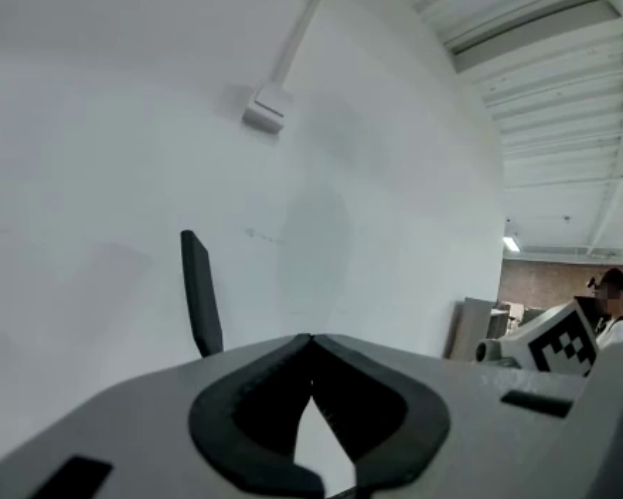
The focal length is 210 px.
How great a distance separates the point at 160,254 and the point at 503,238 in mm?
2288

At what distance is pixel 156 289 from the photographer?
0.338 meters

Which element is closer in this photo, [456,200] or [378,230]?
[378,230]

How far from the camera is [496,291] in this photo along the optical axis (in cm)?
144.1

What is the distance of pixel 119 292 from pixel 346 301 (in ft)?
1.670

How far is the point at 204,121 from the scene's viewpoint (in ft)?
1.167

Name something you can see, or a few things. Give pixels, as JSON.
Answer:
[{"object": "nozzle", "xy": [197, 294]}]

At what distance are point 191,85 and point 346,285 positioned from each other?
1.940 feet

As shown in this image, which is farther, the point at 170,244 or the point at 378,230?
the point at 378,230

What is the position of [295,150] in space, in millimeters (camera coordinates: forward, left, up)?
(461, 38, 227)

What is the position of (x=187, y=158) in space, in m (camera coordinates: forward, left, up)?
(0.349, 0.235, 0.170)

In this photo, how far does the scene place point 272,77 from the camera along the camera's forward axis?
16.28 inches

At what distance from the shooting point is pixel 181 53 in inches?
12.06

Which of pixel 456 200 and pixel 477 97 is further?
pixel 477 97

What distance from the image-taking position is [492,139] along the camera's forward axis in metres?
1.377

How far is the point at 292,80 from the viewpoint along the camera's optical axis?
0.440 meters

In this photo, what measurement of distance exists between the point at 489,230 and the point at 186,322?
5.701 ft

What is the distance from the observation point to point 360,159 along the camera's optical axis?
56.6 centimetres
